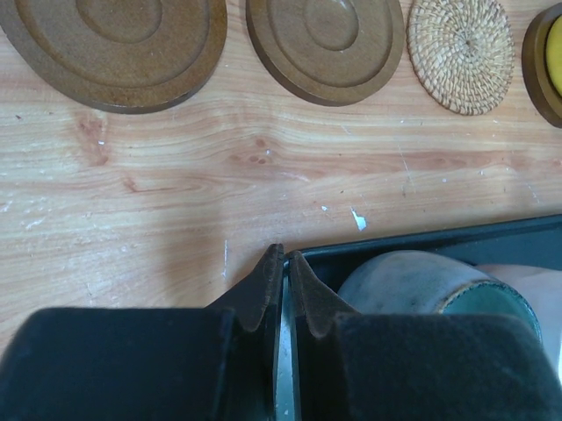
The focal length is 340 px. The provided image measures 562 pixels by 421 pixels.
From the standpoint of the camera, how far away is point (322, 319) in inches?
2.94

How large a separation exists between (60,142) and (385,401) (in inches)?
7.78

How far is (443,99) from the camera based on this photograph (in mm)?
254

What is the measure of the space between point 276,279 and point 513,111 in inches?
11.25

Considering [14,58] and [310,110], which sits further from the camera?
[310,110]

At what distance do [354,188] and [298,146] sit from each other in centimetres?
4.8

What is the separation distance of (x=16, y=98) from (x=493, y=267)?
0.31 m

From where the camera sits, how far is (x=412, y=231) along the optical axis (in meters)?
0.25

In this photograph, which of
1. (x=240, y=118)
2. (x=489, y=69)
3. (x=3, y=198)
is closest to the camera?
(x=3, y=198)

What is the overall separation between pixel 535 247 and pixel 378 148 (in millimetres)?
175

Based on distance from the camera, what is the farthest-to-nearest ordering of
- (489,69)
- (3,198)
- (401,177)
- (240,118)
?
1. (489,69)
2. (401,177)
3. (240,118)
4. (3,198)

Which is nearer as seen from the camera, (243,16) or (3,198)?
(3,198)

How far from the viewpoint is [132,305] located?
18.4 cm

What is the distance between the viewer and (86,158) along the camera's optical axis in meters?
0.18

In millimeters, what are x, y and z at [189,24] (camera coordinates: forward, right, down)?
(187, -53, -104)

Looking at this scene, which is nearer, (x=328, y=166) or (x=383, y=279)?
(x=383, y=279)

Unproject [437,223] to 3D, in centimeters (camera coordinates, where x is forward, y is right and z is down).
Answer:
(25.7, 11.4, 0.7)

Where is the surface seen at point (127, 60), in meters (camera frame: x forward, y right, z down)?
(0.176, -0.082, -0.080)

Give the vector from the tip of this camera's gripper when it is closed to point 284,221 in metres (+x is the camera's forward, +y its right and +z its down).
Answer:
(0.066, 0.000, -0.014)

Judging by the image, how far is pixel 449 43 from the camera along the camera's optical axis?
0.26 metres

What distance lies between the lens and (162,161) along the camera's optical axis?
0.19 metres

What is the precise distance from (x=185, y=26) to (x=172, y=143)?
0.210ft

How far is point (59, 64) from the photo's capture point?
16.5 centimetres

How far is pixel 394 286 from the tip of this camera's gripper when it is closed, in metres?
0.06

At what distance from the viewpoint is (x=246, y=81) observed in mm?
208

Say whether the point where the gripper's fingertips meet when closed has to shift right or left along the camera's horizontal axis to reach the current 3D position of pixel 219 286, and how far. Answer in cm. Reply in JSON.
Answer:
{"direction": "left", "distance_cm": 3.8}

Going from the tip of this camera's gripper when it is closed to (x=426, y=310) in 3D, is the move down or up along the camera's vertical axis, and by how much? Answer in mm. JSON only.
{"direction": "down", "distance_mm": 24}
